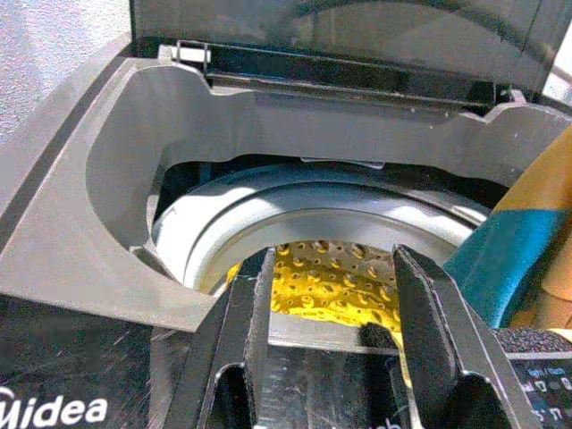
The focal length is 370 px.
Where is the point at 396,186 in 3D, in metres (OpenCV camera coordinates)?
(0.139, -0.038, 0.475)

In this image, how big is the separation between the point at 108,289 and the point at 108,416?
0.132 feet

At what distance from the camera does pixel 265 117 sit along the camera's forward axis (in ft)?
1.16

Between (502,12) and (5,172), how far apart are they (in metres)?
0.44

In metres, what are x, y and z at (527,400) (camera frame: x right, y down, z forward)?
(0.040, 0.031, 0.061)

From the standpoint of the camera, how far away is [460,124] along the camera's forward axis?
39.0cm

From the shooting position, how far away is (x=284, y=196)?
0.45 metres

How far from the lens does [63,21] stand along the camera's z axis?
1.550 ft

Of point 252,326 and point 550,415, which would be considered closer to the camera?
point 252,326

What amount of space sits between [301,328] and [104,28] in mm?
535

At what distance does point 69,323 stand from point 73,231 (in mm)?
43

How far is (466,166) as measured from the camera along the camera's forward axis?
0.41m

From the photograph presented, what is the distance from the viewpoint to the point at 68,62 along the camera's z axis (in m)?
0.50

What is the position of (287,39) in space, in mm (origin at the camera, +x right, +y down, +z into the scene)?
(-2, -164, 339)

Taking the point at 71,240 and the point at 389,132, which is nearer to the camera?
the point at 71,240

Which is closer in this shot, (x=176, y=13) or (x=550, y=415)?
(x=550, y=415)

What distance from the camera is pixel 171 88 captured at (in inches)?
11.64

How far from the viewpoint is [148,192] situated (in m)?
0.25

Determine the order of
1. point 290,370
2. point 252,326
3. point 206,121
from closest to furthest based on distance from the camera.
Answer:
point 252,326, point 290,370, point 206,121

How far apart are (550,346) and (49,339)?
15.6cm

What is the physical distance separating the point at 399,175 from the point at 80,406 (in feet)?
1.44

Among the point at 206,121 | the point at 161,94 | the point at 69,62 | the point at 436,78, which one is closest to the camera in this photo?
the point at 161,94

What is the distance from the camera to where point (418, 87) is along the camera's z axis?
0.38 metres
